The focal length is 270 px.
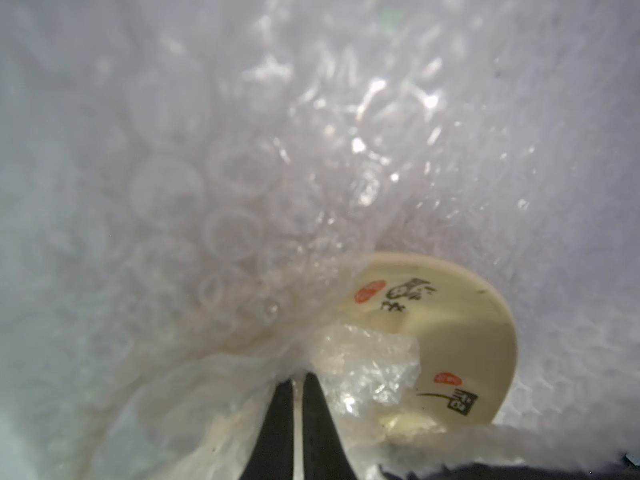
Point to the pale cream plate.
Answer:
[463,316]

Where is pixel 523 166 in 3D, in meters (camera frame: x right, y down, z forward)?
(0.056, -0.019, 0.078)

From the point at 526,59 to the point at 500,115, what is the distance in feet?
0.037

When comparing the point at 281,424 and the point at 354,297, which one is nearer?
the point at 281,424

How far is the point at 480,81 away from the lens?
0.064 meters

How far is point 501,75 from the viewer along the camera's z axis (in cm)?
6.5

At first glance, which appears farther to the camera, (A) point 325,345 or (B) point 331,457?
(A) point 325,345

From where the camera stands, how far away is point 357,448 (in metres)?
0.115

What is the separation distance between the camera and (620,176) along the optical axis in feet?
0.295

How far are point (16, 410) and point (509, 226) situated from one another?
159 mm

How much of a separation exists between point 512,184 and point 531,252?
3.1cm

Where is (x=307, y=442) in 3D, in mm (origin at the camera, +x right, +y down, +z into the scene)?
(-3, 49, 69)

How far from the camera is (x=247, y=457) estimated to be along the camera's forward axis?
0.096 m

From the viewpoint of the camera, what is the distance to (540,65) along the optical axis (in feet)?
0.216

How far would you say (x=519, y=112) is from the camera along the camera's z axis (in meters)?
0.070

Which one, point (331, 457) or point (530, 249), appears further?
point (530, 249)

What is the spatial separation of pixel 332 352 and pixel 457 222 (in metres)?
0.059

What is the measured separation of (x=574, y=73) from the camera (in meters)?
0.069
